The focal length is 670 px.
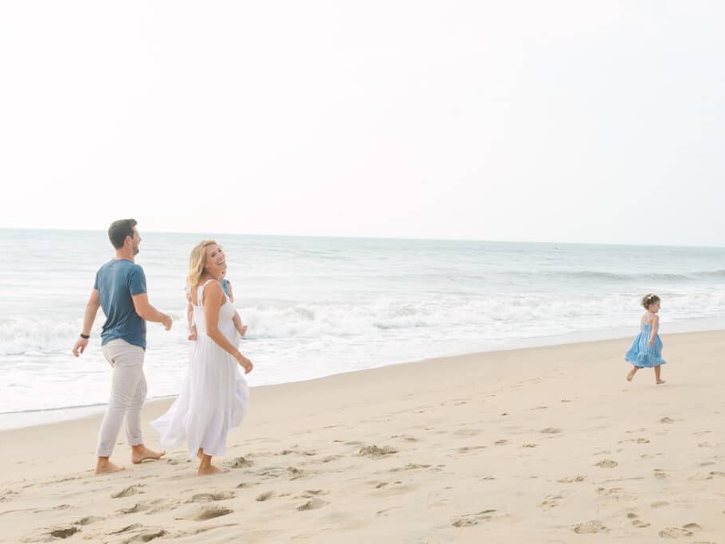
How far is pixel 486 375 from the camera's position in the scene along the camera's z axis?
32.3 ft

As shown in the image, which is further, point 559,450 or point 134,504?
point 559,450

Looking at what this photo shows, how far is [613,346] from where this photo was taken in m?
12.9

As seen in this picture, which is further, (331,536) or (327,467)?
(327,467)

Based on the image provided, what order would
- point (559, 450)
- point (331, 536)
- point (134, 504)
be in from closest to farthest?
point (331, 536) → point (134, 504) → point (559, 450)

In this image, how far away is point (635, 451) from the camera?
455 centimetres

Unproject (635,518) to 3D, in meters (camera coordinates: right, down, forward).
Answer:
(1.29, 1.17, 3.20)

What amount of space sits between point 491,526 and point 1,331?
1222 centimetres

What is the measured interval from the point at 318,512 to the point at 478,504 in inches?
33.4

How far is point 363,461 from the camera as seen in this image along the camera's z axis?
4717 millimetres

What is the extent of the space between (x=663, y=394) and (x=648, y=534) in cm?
437

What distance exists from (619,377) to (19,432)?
269 inches

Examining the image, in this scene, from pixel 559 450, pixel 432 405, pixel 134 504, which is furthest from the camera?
pixel 432 405

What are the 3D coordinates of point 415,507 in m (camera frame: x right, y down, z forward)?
(0.28, 1.24, 3.53)

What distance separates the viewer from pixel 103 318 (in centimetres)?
1548

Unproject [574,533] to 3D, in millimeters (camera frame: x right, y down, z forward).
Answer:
(958, 1182, 3058)

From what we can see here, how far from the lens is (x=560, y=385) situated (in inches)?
319

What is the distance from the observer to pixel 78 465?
531 centimetres

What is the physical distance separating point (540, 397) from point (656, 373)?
4.85 feet

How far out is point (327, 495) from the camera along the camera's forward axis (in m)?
3.90

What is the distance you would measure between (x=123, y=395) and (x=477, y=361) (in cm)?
745

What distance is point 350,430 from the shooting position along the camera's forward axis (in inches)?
238

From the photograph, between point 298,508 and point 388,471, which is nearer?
point 298,508
